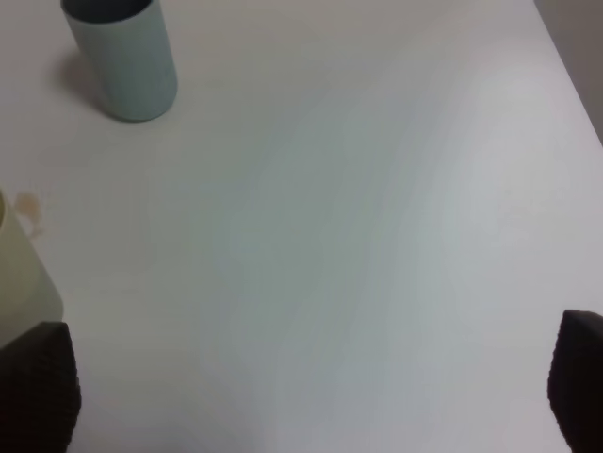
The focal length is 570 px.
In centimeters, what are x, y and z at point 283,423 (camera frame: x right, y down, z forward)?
(-0.9, 10.8, 32.1)

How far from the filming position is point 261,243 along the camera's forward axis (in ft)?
1.302

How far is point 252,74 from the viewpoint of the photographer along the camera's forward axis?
50.7 centimetres

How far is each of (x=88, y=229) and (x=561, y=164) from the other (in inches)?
14.01

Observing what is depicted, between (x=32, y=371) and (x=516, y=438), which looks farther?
(x=516, y=438)

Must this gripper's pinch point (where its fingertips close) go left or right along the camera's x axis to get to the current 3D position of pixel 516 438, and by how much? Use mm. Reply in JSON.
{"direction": "right", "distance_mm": 115}

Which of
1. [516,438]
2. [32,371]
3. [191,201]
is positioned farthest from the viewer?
[191,201]

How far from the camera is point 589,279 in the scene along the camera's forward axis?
1.237 ft

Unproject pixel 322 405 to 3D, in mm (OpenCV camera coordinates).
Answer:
(13, 100, 327)

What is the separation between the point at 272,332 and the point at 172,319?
6.4cm

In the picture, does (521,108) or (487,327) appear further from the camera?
(521,108)

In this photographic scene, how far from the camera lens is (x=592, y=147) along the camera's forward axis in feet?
1.480

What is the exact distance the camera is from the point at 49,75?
1.652ft

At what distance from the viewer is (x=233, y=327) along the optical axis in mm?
357

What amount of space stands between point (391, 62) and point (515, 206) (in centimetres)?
18.3

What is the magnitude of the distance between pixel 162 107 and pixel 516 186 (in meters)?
0.283

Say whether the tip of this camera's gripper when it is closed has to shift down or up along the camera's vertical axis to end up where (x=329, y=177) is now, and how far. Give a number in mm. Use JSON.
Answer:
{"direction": "up", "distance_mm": 71}

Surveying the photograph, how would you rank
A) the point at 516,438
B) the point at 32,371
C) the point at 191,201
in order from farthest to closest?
the point at 191,201 > the point at 516,438 > the point at 32,371

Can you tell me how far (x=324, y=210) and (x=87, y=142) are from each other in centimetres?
20.0

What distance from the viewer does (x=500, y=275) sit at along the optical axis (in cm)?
38.0

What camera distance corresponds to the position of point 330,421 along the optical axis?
0.321 m

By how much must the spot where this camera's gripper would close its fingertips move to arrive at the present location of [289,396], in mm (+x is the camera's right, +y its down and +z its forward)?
(-10, 66, 211)

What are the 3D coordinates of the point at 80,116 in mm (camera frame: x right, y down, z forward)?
(-181, -94, 473)

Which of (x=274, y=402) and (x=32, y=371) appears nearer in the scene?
(x=32, y=371)

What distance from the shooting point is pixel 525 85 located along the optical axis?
497 millimetres

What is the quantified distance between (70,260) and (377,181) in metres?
0.227

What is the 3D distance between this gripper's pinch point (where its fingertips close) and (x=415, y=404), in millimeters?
227
